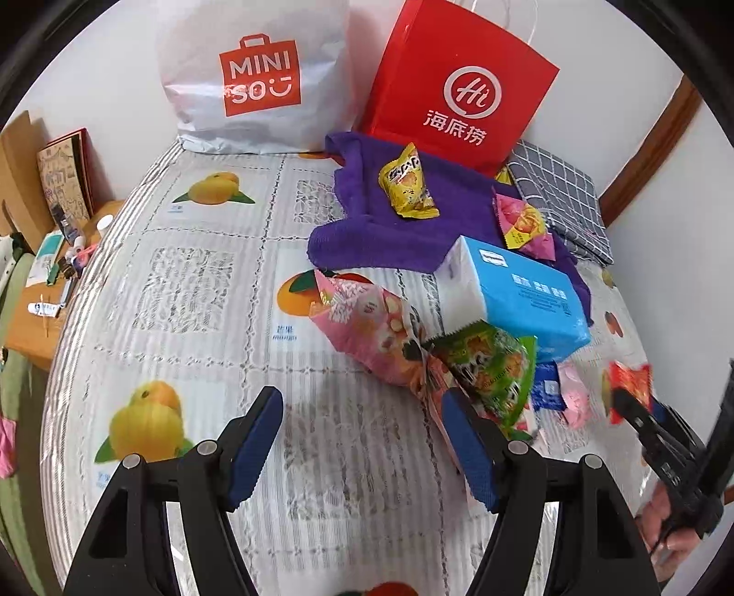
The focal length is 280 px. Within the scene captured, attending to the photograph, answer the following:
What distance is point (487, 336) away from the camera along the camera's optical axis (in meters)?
0.154

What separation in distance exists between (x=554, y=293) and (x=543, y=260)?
161 millimetres

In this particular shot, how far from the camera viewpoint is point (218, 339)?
17.6 cm

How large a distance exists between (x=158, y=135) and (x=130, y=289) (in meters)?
0.402

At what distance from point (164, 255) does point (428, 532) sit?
29.1 centimetres

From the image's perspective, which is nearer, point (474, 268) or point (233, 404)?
point (233, 404)

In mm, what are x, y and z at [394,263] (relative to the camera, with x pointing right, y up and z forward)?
(29, 49, 249)

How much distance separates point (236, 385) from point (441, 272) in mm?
193

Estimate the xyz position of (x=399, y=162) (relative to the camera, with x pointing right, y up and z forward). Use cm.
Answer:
(4.3, 17.2, 27.7)

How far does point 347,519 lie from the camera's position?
0.138 metres

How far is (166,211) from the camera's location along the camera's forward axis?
0.705 ft

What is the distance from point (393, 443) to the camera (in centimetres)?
17.3

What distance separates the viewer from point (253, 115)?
246 millimetres

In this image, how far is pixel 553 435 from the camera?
20.6cm

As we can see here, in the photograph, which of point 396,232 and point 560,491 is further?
point 396,232

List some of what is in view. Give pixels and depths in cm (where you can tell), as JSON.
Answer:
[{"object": "pink-and-yellow packet", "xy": [521, 223], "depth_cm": 31.5}, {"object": "red paper bag", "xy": [459, 87], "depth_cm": 25.9}, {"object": "pink snack bag", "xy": [367, 326], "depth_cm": 16.3}, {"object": "white shopping bag", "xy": [257, 78]}, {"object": "yellow packet", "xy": [406, 184], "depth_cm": 27.5}, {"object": "green snack bag", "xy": [491, 367], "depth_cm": 16.3}]

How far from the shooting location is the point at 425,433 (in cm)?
18.2

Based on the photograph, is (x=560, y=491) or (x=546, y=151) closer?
(x=560, y=491)
